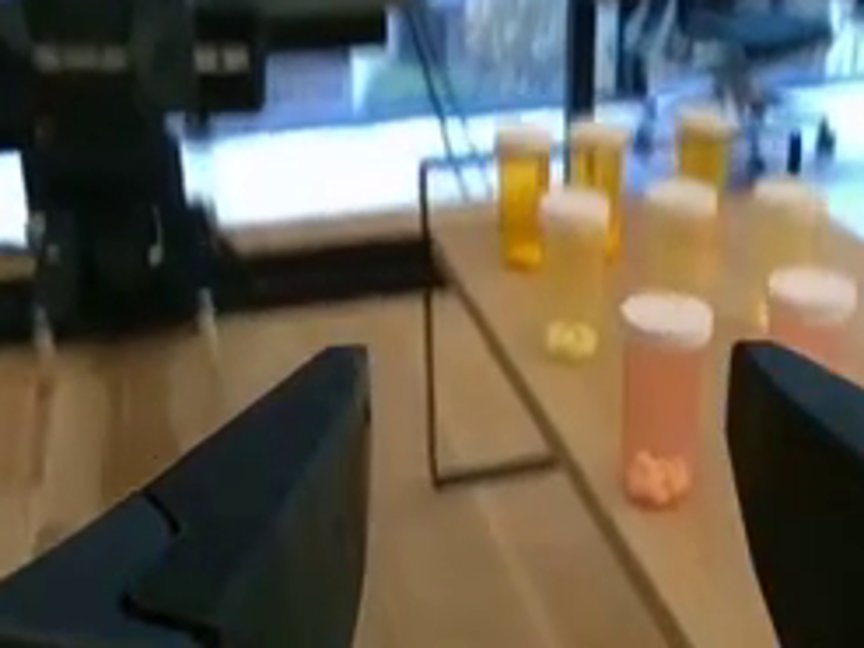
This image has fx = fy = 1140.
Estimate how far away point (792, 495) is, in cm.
9.0
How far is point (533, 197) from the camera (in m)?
0.499
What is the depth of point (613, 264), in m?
0.515
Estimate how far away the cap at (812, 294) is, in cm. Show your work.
Real size ≈ 2.6 cm
Opposite edges: (767, 294), (855, 294)
Apparent size = 855 - 767 = 88 px
Distance = focal length * real size / apparent size = 1140 * 2.6 / 88 = 33.7 cm
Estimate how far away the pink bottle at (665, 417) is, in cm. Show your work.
Real size ≈ 6.5 cm
Opposite edges: (663, 506), (668, 293)
Apparent size = sqrt((668 - 663)^2 + (506 - 293)^2) = 213 px
Distance = focal length * real size / apparent size = 1140 * 6.5 / 213 = 34.8 cm
